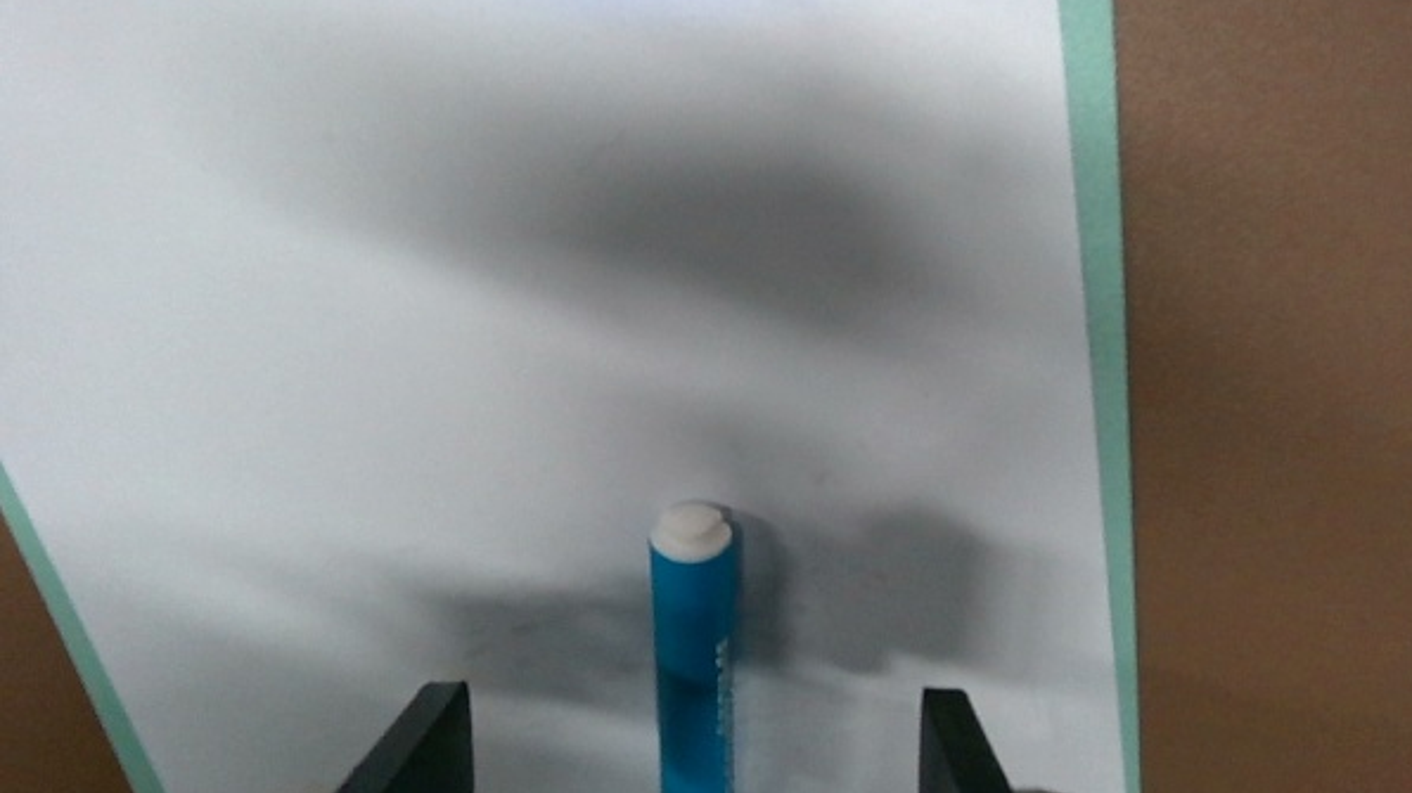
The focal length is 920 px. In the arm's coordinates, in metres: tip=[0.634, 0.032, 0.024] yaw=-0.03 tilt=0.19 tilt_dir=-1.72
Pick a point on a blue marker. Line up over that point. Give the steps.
Blue marker: pixel (697, 742)
Going straight down, the gripper lands at: (708, 684)
Offset right in the picture ≈ -0.003 m
Offset up in the picture ≈ -0.013 m
Picture right, in the arm's axes = (cos(yaw), sin(yaw)) = (cos(-0.03), sin(-0.03)) = (1.000, -0.030)
Picture up, in the arm's axes = (-sin(yaw), cos(yaw)) = (0.030, 1.000)
Move = offset right × picture right + offset up × picture up = -0.003 × (1.000, -0.030) + (-0.013) × (0.030, 1.000) = (-0.003, -0.013) m
Target = tip + move = (0.634, 0.032) + (-0.003, -0.013) = (0.631, 0.019) m
Distance to move = √((-0.003)² + (-0.013)²) = 0.013 m
Lined up already (within 0.02 m)? 0.013 < 0.02, so yes
